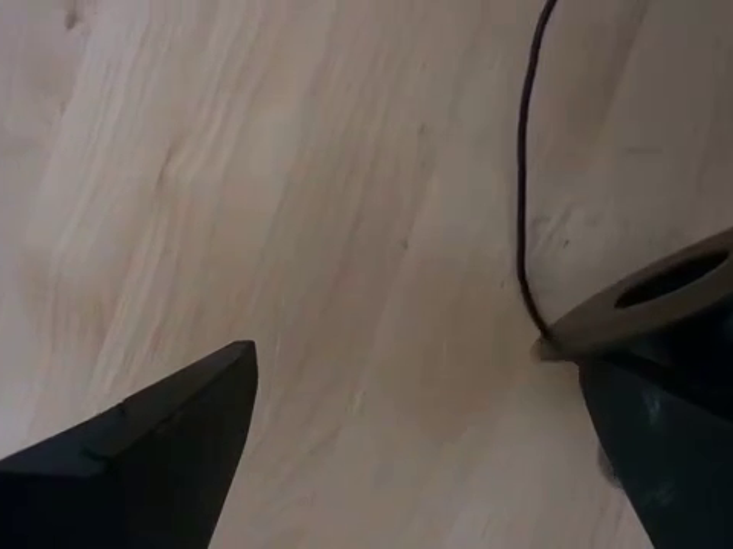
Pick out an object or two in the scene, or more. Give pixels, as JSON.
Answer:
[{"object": "thin black cord", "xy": [523, 168]}]

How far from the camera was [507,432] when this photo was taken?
0.481ft

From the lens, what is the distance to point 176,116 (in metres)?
0.167

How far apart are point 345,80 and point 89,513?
13.8 cm

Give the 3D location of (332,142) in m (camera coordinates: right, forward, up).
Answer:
(-0.011, 0.158, 0.042)

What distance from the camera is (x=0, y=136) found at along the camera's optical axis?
17.7 cm

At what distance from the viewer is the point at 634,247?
0.468ft

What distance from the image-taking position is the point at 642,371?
87 mm

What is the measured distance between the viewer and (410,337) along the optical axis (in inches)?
5.99

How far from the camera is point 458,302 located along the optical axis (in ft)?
0.493

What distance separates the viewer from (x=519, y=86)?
14.9cm

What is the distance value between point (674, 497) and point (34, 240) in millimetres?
198

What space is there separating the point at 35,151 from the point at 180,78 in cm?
5.9

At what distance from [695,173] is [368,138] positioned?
3.80 inches

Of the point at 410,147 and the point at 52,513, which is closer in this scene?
the point at 52,513

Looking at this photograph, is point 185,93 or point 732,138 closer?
point 732,138

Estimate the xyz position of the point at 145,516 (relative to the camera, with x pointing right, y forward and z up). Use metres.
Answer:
(-0.030, 0.066, -0.032)
